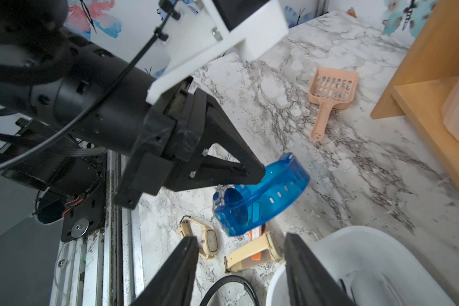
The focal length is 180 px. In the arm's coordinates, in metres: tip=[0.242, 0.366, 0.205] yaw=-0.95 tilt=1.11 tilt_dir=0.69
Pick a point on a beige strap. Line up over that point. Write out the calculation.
Beige strap: at (238, 261)
Where the gripper would land: (255, 272)
Offset right in the image ≈ -0.019 m
Offset up in the image ≈ 0.010 m
Image right, in the arm's axes = (cos(yaw), sin(yaw)) = (cos(-0.95), sin(-0.95)) = (0.582, -0.813)
Image up, in the arm's axes = (-sin(yaw), cos(yaw)) = (0.813, 0.582)
Move = offset right × image right + offset up × image up = -0.019 × (0.582, -0.813) + 0.010 × (0.813, 0.582) = (-0.003, 0.021) m
New position = tip + move = (0.242, 0.366) + (-0.003, 0.021) = (0.239, 0.387) m
Distance to move = √((-0.003)² + 0.021²) = 0.021 m
Lined up to begin with (within 0.02 m)? 0.021 ≥ 0.02, so no
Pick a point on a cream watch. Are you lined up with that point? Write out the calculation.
Cream watch: at (208, 251)
Where the gripper would land: (255, 272)
Offset right in the image ≈ -0.063 m
Offset up in the image ≈ 0.020 m
Image right, in the arm's axes = (cos(yaw), sin(yaw)) = (cos(-0.95), sin(-0.95)) = (0.582, -0.813)
Image up, in the arm's axes = (-sin(yaw), cos(yaw)) = (0.813, 0.582)
Move = offset right × image right + offset up × image up = -0.063 × (0.582, -0.813) + 0.020 × (0.813, 0.582) = (-0.020, 0.063) m
New position = tip + move = (0.242, 0.366) + (-0.020, 0.063) = (0.222, 0.429) m
Distance to move = √((-0.020)² + 0.063²) = 0.066 m
Lined up (within 0.02 m)? 0.066 ≥ 0.02, so no
